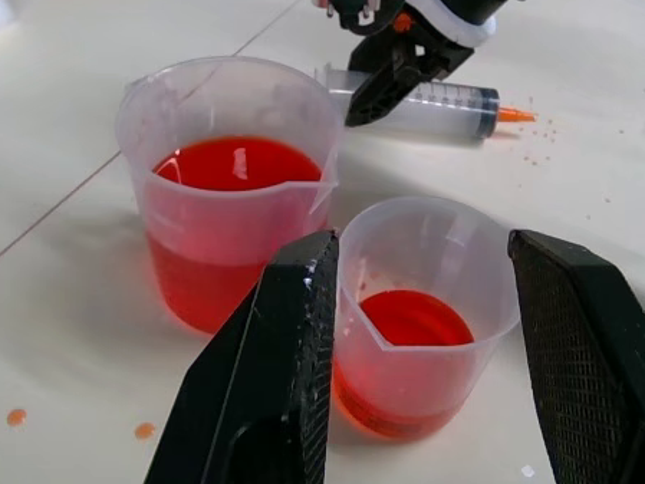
Report the depth value at the syringe at [414, 106]. Answer in centimeters. Round it.
Answer:
The depth of the syringe at [414, 106] is 38 centimeters.
Next, the distance between the point at [616, 308] and the syringe at [414, 106]. Answer in centimeters. Round it.
Answer:
The vector from the point at [616, 308] to the syringe at [414, 106] has a length of 33 centimeters.
Tell me how far it is between the point at [173, 264] and the point at [532, 279]. Answer in centimeters. Round it.
Answer:
As the crow flies, the point at [173, 264] to the point at [532, 279] is 19 centimeters.
Guess how far the point at [616, 308] is from the lens. Answer in centimeters. Round it.
Answer:
From the lens, the point at [616, 308] is about 7 centimeters away.
In the actual world, the point at [53, 249] is how far from the point at [244, 105] (centimeters)? Round it.
Answer:
The real-world distance between the point at [53, 249] and the point at [244, 105] is approximately 14 centimeters.
quick q: the point at [173, 264] under 20 centimeters from the cam? Write 1 for yes and 0 for no.
Answer:
0
Which is the far one, the point at [53, 249] or the point at [398, 292]?
Answer:
From the camera's viewpoint, the farther of the point at [53, 249] and the point at [398, 292] is the point at [53, 249].
